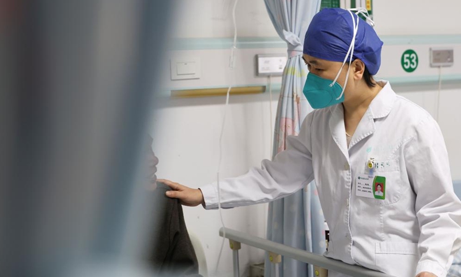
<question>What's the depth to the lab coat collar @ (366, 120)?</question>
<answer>227 centimeters</answer>
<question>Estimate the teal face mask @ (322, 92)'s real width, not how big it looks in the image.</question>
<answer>11 centimeters</answer>
